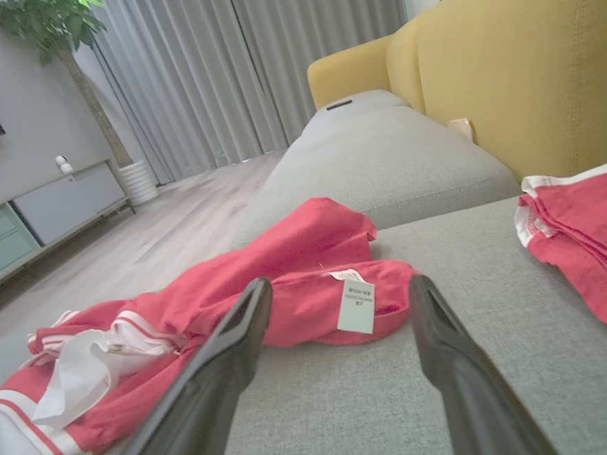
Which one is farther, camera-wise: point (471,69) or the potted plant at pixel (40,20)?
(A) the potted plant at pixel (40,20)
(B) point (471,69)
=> A
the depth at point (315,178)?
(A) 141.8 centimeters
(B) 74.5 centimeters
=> B
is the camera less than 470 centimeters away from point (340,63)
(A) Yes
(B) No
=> A
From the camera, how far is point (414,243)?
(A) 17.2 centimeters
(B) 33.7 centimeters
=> B
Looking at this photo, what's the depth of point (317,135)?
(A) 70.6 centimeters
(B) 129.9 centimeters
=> B
